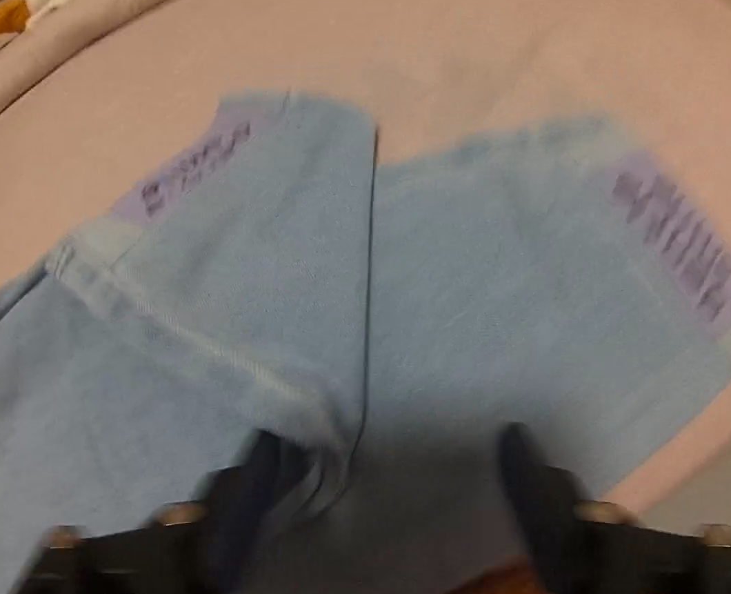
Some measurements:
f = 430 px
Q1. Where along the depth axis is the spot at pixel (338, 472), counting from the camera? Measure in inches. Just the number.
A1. 6.0

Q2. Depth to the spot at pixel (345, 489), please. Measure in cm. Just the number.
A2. 15.2

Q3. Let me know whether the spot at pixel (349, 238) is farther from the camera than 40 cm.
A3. no

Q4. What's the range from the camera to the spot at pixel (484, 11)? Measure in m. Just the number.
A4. 0.316

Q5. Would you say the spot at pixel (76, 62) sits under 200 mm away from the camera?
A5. no

